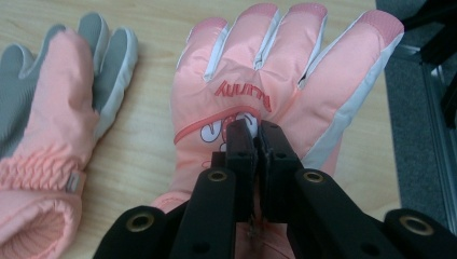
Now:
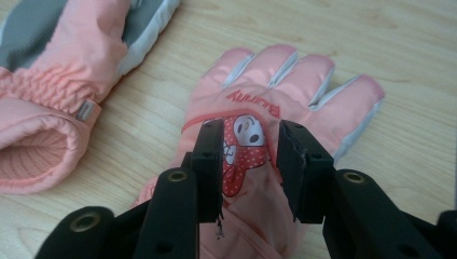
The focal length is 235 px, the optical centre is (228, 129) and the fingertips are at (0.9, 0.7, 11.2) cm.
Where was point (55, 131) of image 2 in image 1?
[52, 211]
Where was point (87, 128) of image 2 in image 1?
[78, 198]
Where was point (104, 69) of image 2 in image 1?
[82, 142]
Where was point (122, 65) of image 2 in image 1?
[97, 130]
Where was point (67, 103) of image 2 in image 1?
[55, 180]
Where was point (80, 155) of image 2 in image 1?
[77, 225]
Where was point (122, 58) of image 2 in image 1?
[96, 125]
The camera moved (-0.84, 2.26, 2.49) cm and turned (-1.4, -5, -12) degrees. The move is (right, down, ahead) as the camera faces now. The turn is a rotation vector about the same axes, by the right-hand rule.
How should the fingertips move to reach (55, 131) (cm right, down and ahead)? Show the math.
Same point in image 1: (52, 211)
Lens distortion: small
With the camera's turn undone = (52, 211) rotated by (1.4, 5, 12) degrees = (72, 166)
Disparity in y = 166 − 131 = 35 px
Pixels from centre = 166 − 129 = 37 px
Depth = (focal length × move down − pixels from centre × move ahead) ÷ disparity = (235 × 2.26 − 37 × 2.49) ÷ 35 = (531.1 − 92.13) ÷ 35 = 438.97 ÷ 35 = 12.5 cm
Right of the camera = (x − centre x) × depth ÷ focal length = (55 − 228) × 12.5 ÷ 235 = -9.2 cm
Down from the camera = (y − centre y) × depth ÷ focal length = (131 − 129) × 12.5 ÷ 235 = 0.1 cm
Offset = (right, down, depth) − fingertips = (-9.2, 0.1, 12.5) − (0.9, 0.7, 11.2) = (-10.1, -0.6, 1.3) cm
Is that point where the fingertips would close? no
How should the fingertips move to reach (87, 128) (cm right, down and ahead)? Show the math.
Same point in image 1: (78, 198)
Lens distortion: small
With the camera's turn undone = (78, 198) rotated by (1.4, 5, 12) degrees = (96, 160)
Disparity in y = 160 − 128 = 32 px
Pixels from centre = 160 − 129 = 31 px
Depth = (focal length × move down − pixels from centre × move ahead) ÷ disparity = (235 × 2.26 − 31 × 2.49) ÷ 32 = (531.1 − 77.19) ÷ 32 = 453.91 ÷ 32 = 14.2 cm
Right of the camera = (x − centre x) × depth ÷ focal length = (87 − 228) × 14.2 ÷ 235 = -8.5 cm
Down from the camera = (y − centre y) × depth ÷ focal length = (128 − 129) × 14.2 ÷ 235 = -0.1 cm
Offset = (right, down, depth) − fingertips = (-8.5, -0.1, 14.2) − (0.9, 0.7, 11.2) = (-9.4, -0.8, 3.0) cm
Is that point where the fingertips would close? no
